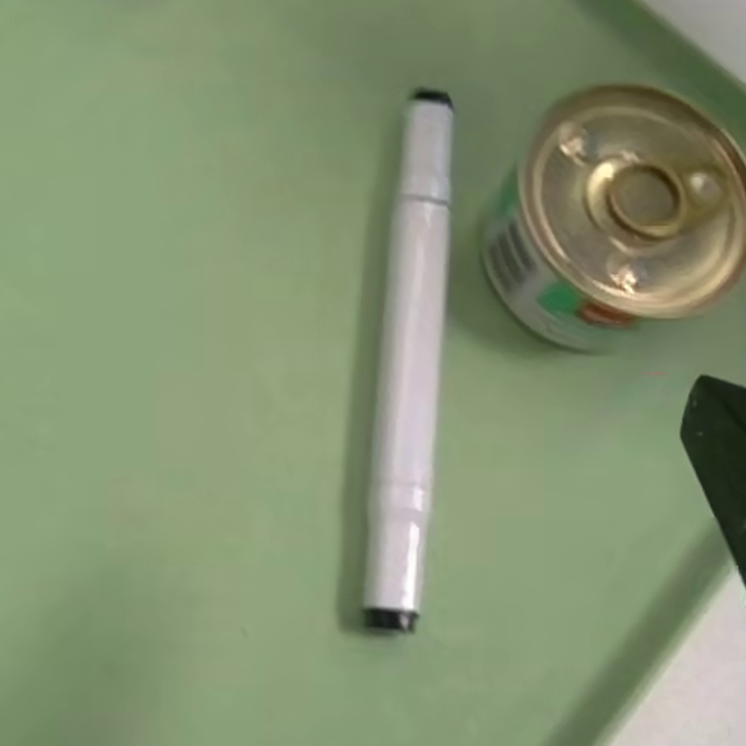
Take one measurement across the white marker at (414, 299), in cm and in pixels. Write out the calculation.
Physical size ≈ 15.0 cm
Edge pixels: (388, 628), (431, 91)
Size in the image = √((431 - 388)² + (628 - 91)²) = 539 px
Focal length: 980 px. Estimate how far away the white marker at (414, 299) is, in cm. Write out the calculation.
Depth = focal length · physical size / size in the image = 980 · 15.0 / 539 = 27.3 cm
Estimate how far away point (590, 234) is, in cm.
24.9
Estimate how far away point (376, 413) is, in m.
0.257
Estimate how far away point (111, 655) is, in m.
0.241
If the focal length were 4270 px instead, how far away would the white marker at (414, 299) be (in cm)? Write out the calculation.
Depth = focal length · physical size / size in the image = 4270 · 15.0 / 539 = 118.8 cm
